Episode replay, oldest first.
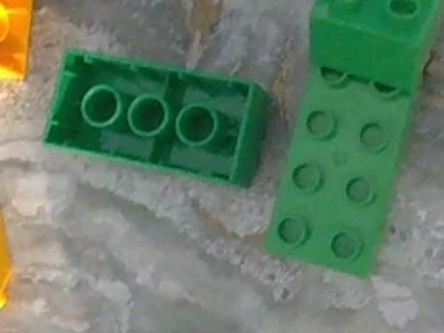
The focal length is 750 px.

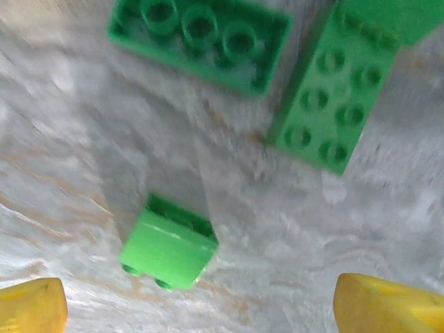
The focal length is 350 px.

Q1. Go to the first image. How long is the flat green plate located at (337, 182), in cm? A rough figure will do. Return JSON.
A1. {"value_cm": 5}

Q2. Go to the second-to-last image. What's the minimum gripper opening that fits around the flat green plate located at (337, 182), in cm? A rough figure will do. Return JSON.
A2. {"value_cm": 3}

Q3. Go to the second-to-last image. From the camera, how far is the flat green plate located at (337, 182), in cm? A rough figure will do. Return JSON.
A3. {"value_cm": 22}

